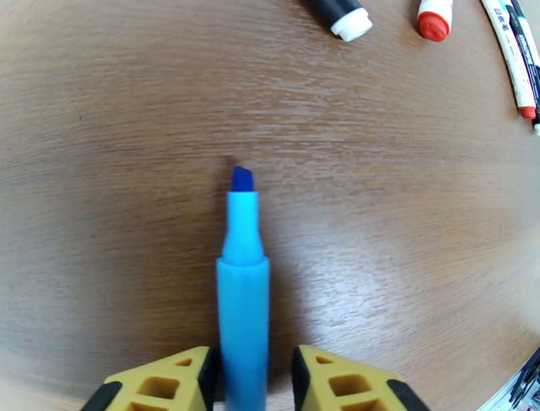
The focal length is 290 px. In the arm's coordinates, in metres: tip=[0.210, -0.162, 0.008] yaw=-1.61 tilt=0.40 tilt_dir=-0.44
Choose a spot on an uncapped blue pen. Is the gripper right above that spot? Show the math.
Uncapped blue pen: at (243, 291)
Where the gripper would land: (262, 354)
Error right in the picture ≈ -0.008 m
Error up in the picture ≈ 0.030 m
Picture right, in the arm's axes = (cos(yaw), sin(yaw)) = (cos(-1.61), sin(-1.61)) = (-0.039, -0.999)
Picture up, in the arm's axes = (-sin(yaw), cos(yaw)) = (0.999, -0.039)
Move = error right × picture right + error up × picture up = -0.008 × (-0.039, -0.999) + 0.030 × (0.999, -0.039) = (0.030, 0.007) m
Goal = tip + move = (0.210, -0.162) + (0.030, 0.007) = (0.240, -0.155) m
Distance to move = √(0.030² + 0.007²) = 0.031 m
Lined up (within 0.02 m)? 0.031 ≥ 0.02, so no
